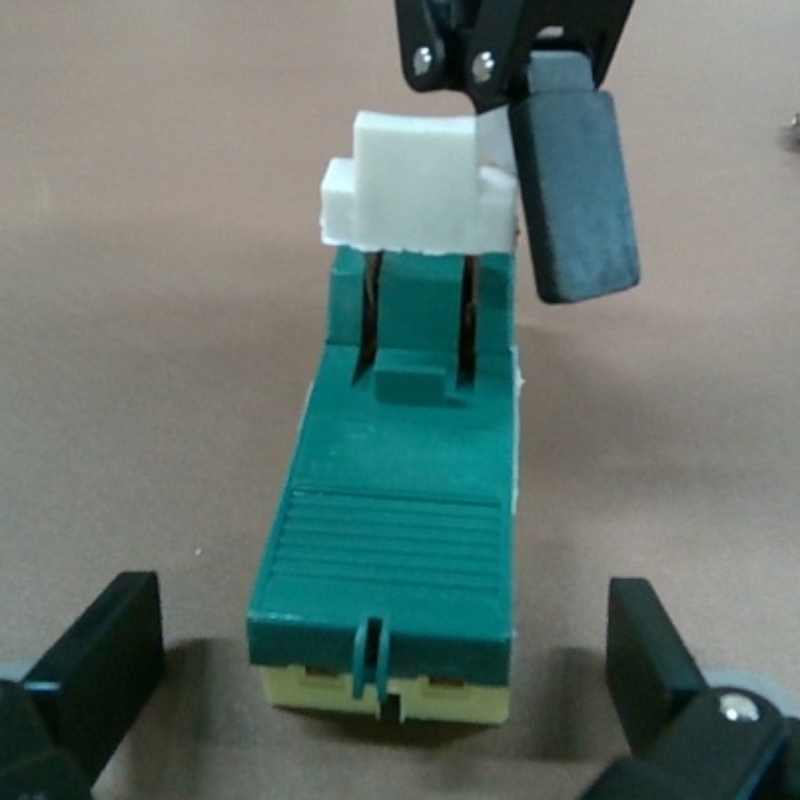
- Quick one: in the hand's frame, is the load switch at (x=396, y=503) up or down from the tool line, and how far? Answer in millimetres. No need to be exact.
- Looks like 33 millimetres up.
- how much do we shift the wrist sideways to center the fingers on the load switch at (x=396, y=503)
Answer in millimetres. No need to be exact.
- About 4 millimetres right, I think.
